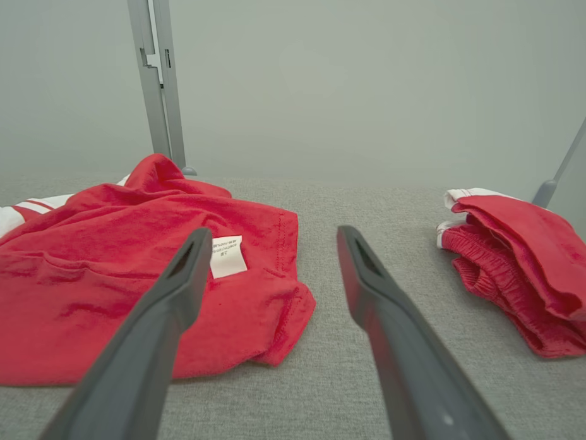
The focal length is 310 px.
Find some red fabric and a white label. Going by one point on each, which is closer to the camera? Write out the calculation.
Red fabric: at (8, 314), depth ~ 19.9 cm
White label: at (227, 263), depth ~ 22.4 cm
Compare the depths: 19.9 < 22.4
Answer: red fabric
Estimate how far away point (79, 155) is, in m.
0.76
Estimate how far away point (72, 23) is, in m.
0.61
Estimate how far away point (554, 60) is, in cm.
63.0
